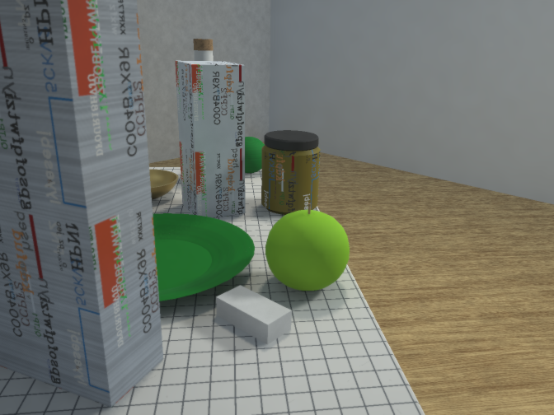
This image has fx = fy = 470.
in the picture how much farther away the box at (x=212, y=137) is than the block at (x=254, y=314)
In metres, please.
0.220 meters

farther from camera: the point at (x=108, y=272) than the jar at (x=290, y=171)?
no

Quick one: depth of the point at (x=532, y=335)? In metres, please.
1.682 meters

Order the point at (x=219, y=250) and the point at (x=376, y=300) by distance to the camera: which is closest?
the point at (x=219, y=250)

Is the point at (x=96, y=387) nearer to the camera than the point at (x=255, y=144), or the other way round?
the point at (x=96, y=387)

